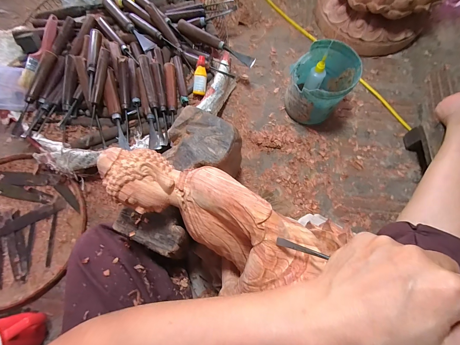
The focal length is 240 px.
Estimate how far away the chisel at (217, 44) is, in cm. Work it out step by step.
Opposite edges: (177, 24), (253, 64)
Physical size ~ 17.8 cm
Apparent size = sqrt((253 - 177)**2 + (64 - 24)**2) = 86 px
Distance from the camera = focal length * physical size / apparent size = 240 * 17.8 / 86 = 49.7 cm
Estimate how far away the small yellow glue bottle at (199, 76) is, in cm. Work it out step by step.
Opposite edges: (201, 55), (198, 95)
Physical size ~ 8.1 cm
Apparent size = sqrt((201 - 198)**2 + (95 - 55)**2) = 40 px
Distance from the camera = focal length * physical size / apparent size = 240 * 8.1 / 40 = 48.6 cm
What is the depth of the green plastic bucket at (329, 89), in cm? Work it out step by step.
Opposite edges: (350, 47), (289, 116)
Physical size ~ 18.2 cm
Apparent size = sqrt((350 - 289)**2 + (116 - 47)**2) = 92 px
Distance from the camera = focal length * physical size / apparent size = 240 * 18.2 / 92 = 47.5 cm
